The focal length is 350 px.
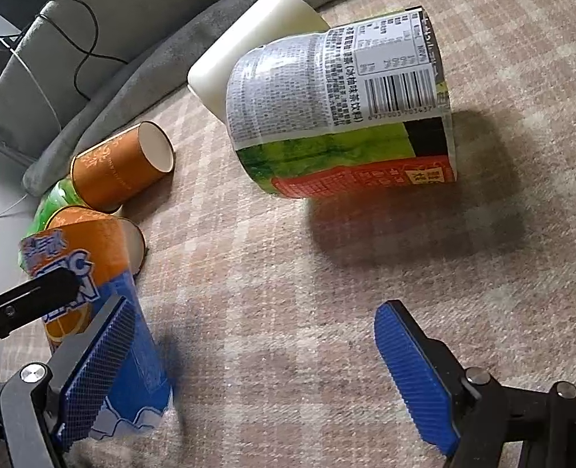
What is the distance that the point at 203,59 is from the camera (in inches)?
8.54

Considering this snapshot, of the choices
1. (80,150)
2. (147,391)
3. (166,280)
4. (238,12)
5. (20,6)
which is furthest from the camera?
(20,6)

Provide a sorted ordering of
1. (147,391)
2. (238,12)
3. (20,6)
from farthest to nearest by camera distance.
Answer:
(20,6) > (238,12) > (147,391)

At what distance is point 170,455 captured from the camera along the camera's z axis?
0.18 metres

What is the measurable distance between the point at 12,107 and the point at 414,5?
59.4 cm

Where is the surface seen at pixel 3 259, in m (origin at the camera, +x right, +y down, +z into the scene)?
(-0.530, 0.060, 0.502)

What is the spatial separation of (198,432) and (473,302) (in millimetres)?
163

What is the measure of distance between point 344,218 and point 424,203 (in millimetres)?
44

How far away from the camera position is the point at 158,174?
291 millimetres

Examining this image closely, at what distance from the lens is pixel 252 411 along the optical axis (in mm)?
169

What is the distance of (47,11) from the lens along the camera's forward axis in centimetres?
29.6

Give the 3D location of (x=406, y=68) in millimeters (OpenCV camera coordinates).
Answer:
(44, -58, 111)

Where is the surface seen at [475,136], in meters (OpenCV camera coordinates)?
(0.100, -0.049, 0.161)

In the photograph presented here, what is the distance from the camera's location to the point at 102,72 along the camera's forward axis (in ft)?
1.29

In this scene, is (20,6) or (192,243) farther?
(20,6)

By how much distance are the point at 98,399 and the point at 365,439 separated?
11.3 cm

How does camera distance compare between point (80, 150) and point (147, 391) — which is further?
point (80, 150)

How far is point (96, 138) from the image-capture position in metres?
0.44

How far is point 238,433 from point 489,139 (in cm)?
20.2

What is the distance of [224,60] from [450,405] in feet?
0.71

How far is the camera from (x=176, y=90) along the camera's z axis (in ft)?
1.25

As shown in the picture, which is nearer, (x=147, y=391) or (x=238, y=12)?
(x=147, y=391)

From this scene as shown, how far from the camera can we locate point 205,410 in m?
0.18
